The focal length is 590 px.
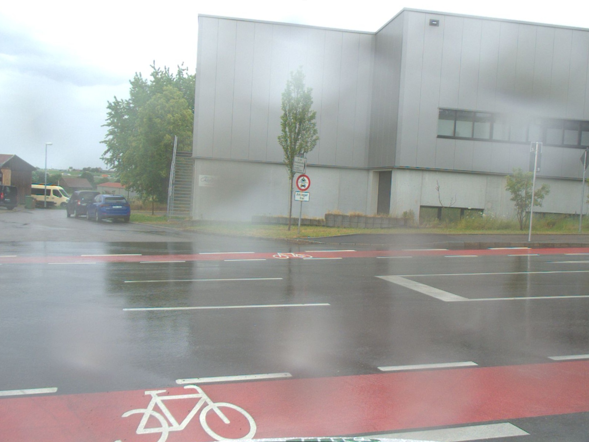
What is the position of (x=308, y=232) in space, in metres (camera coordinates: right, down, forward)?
(0.56, 0.43, 23.25)

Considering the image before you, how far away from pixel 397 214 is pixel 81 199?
798 inches

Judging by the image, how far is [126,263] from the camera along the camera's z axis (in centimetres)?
1393

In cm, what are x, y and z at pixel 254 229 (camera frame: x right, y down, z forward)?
(-169, 35, 2531)

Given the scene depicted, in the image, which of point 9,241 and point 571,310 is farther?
point 9,241

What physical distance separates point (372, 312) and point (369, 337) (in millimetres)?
1484

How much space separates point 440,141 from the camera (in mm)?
29803

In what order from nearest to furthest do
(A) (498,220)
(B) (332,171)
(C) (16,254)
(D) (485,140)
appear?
(C) (16,254), (A) (498,220), (D) (485,140), (B) (332,171)

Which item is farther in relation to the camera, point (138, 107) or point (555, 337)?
point (138, 107)

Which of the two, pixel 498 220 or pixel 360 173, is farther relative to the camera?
pixel 360 173

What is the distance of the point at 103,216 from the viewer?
32498 millimetres

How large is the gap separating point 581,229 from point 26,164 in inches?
2072

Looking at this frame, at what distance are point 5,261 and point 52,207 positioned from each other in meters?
49.5

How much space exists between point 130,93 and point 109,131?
19.8 ft

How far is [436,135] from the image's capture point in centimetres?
2976

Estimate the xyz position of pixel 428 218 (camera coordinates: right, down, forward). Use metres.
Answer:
(6.51, -0.13, 28.73)

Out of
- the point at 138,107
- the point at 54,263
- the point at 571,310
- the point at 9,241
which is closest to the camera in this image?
the point at 571,310

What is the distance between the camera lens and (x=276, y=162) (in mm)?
33662

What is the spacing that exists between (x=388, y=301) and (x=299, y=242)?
1143 cm

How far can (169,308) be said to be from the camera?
8.43 metres

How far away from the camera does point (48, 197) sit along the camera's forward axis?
212 feet

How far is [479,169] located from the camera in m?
30.3

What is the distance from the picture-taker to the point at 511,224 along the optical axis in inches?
1020
